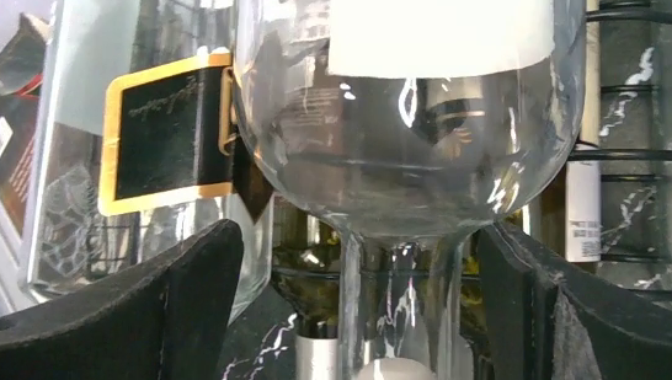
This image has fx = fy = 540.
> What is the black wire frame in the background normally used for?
Holding or storing bottles.
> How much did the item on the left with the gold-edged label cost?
Can't tell from the photo.
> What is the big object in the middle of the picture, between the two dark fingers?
It is a clear glass bottle with its neck pointing toward the bottom of the picture.
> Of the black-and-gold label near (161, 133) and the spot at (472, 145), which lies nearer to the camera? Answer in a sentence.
Of the two, the black-and-gold label near (161, 133) and the spot at (472, 145), the one nearest the camera is the spot at (472, 145).
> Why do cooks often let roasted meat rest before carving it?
Resting helps the meat keep more of its juices when it is cut.
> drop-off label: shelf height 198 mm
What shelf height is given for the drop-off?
The shelf height given is 198 mm.
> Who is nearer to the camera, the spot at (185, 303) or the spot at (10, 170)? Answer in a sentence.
Of the spot at (10, 170) and the spot at (185, 303), the one nearer the lens is the spot at (185, 303).
